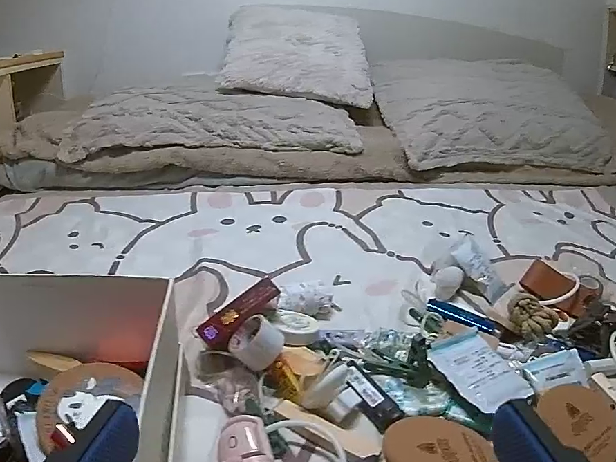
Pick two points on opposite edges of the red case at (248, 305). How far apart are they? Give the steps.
Physical size ≈ 8.7 cm
Opposite edges: (205, 343), (274, 284)
Size in the image = √((274 − 205)² + (343 − 284)²) = 91 px
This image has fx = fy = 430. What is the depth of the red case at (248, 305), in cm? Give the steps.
Depth = focal length × physical size / size in the image = 430 × 8.7 / 91 = 41.1 cm
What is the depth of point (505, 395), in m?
0.340
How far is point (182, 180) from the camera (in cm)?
86.4
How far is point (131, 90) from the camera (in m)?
0.861
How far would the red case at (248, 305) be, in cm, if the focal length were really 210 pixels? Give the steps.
Depth = focal length × physical size / size in the image = 210 × 8.7 / 91 = 20.1 cm
